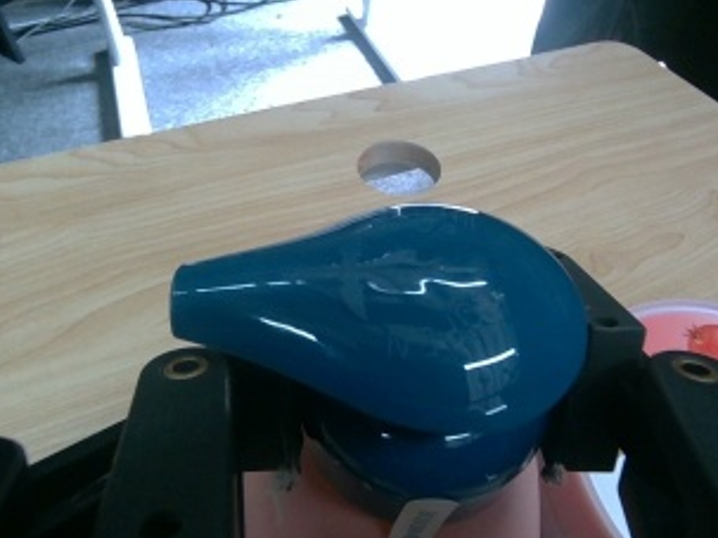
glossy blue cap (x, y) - (394,311)
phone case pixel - phone case not visible
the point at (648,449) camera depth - 7.1 cm
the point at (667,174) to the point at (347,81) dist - 124.5 cm
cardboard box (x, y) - cardboard box not visible
